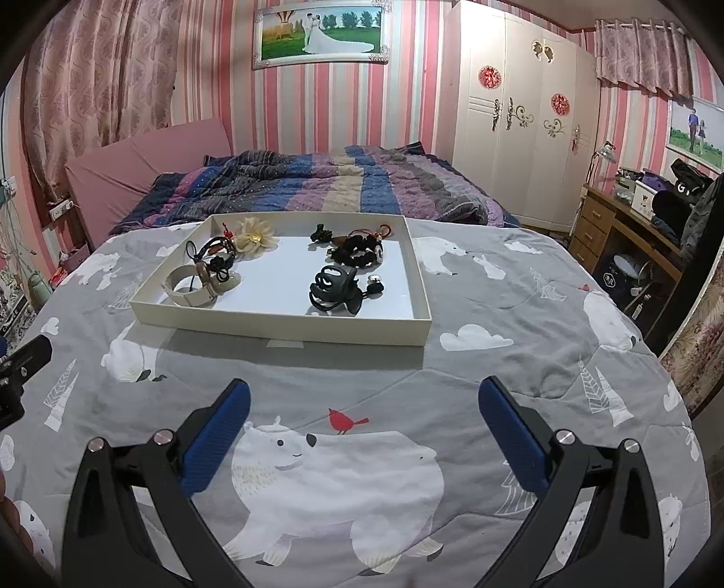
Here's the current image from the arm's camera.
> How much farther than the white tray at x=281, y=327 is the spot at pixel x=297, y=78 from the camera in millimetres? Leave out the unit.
1825
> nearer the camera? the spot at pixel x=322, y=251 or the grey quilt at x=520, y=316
grey quilt at x=520, y=316
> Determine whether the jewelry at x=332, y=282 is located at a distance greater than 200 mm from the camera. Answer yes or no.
Yes.
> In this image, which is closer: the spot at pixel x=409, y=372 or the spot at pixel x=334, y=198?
spot at pixel x=409, y=372
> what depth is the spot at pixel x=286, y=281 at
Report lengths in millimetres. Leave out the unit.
332
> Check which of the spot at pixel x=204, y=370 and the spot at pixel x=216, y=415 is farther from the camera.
spot at pixel x=204, y=370
